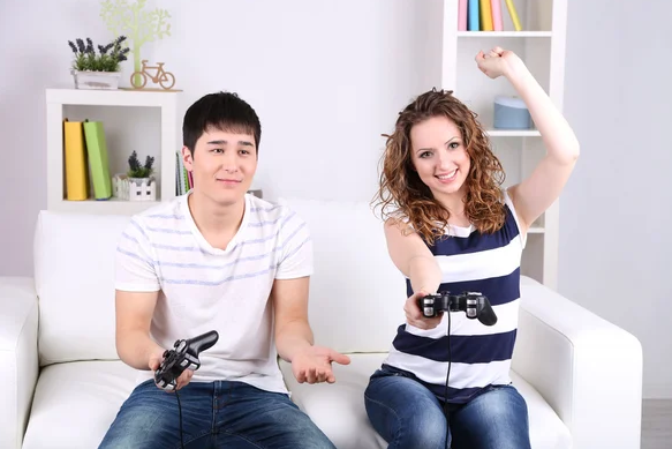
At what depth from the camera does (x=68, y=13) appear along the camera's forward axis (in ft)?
11.2

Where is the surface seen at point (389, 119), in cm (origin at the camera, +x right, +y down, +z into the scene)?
(21, -41, 359)

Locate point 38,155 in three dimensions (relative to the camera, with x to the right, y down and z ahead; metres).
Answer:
(-1.13, -0.26, 3.47)

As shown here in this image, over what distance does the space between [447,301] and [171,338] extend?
760mm

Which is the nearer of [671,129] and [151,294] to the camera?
[151,294]

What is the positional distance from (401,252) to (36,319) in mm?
1007

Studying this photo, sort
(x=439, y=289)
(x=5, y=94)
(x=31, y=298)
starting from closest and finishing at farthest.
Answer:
(x=439, y=289) < (x=31, y=298) < (x=5, y=94)

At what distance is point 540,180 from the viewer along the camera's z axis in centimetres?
200

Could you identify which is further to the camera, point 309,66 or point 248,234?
point 309,66

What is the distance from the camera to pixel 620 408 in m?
2.12

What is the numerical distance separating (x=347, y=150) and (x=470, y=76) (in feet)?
1.82

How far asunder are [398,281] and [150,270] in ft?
2.49

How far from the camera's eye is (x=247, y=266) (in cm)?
202

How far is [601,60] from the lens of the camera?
11.6 feet

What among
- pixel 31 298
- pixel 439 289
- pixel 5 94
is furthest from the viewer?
pixel 5 94

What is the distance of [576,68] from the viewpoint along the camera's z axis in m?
3.53

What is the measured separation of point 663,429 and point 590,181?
3.20ft

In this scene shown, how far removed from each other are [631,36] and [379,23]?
961mm

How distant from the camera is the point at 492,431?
72.4 inches

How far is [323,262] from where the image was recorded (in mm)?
2457

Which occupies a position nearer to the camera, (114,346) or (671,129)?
(114,346)

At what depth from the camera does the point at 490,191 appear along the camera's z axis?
6.66 ft

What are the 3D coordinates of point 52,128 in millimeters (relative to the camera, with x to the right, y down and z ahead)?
(-965, -326, 3118)
